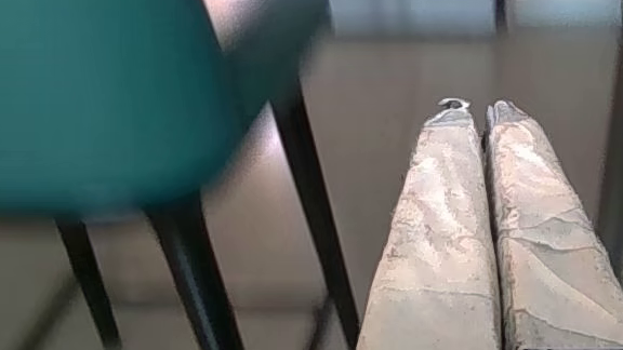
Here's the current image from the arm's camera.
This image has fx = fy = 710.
Question: Say the depth of the point at [20, 255]. Tell me briefly.
Answer: It's roughly 1.13 meters from the lens.

Question: Can you tell how far the point at [232, 46] is from the camera? Tell me briefly.
Answer: Close to 0.54 meters.

Question: Checking: how far is the point at [98, 53] from my camera right now? Tell me briefly.
Answer: The depth is 0.44 meters.

Question: What is the depth value of the point at [257, 187]? Tell me briefly.
Answer: Depth: 1.55 meters.

Question: Need to know the nearer one: the point at [599, 19] or the point at [569, 108]. Tell me briefly.
Answer: Looks like the point at [569, 108].

